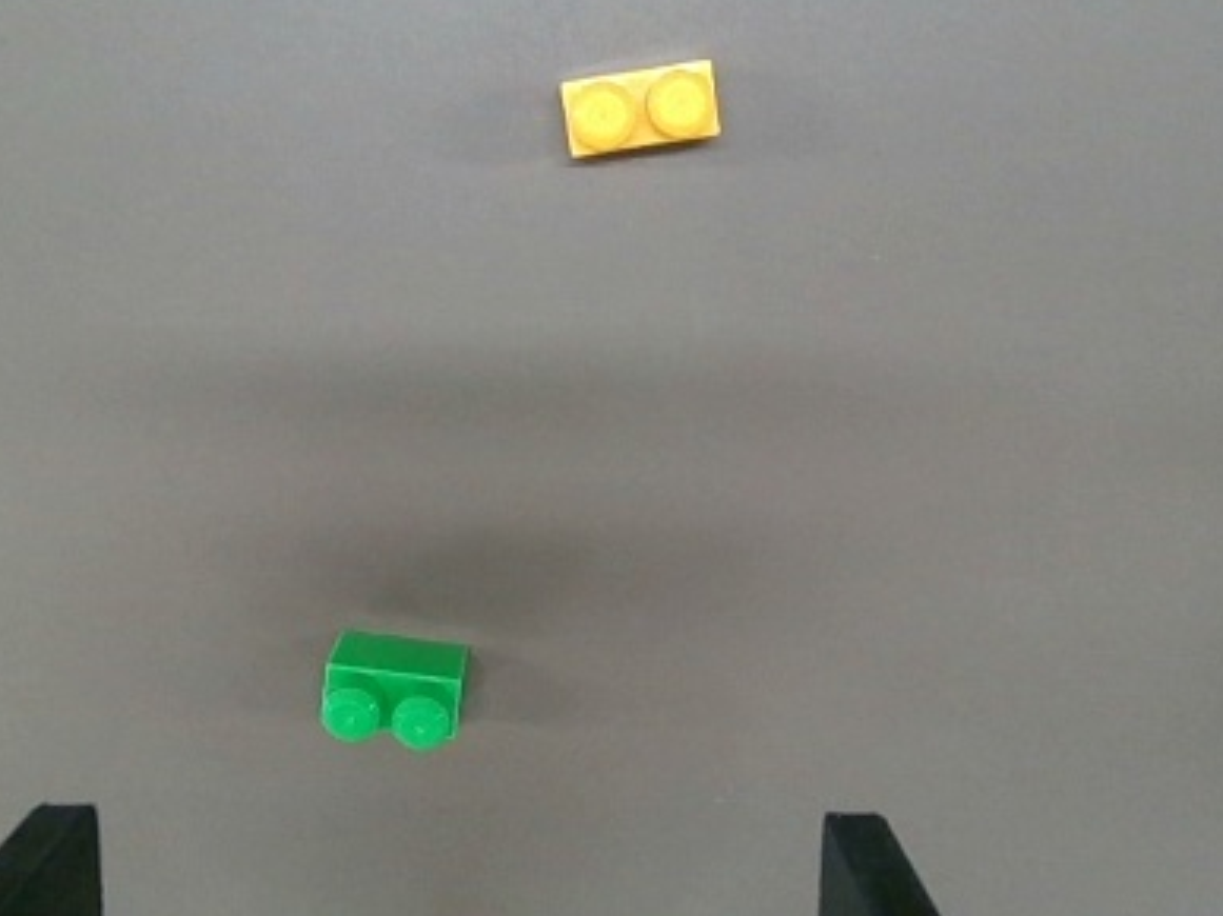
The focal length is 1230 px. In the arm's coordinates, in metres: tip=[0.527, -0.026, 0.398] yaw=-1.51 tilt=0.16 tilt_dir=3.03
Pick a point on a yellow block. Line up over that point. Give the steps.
Yellow block: at (643, 108)
Going straight down, the gripper lands at: (543, 302)
Error right in the image: about 0.044 m
Error up in the image: about 0.083 m
Image right, in the arm's axes = (cos(yaw), sin(yaw)) = (cos(-1.51), sin(-1.51)) = (0.061, -0.998)
Image up, in the arm's axes = (-sin(yaw), cos(yaw)) = (0.998, 0.061)
Move = error right * image right + error up * image up = 0.044 * (0.061, -0.998) + 0.083 * (0.998, 0.061) = (0.086, -0.039) m
Goal = tip + move = (0.527, -0.026) + (0.086, -0.039) = (0.613, -0.065) m
Length of the move = sqrt(0.086^2 + (-0.039)^2) = 0.094 m
Lined up before moving (within 0.02 m)? 0.094 >= 0.02, so no
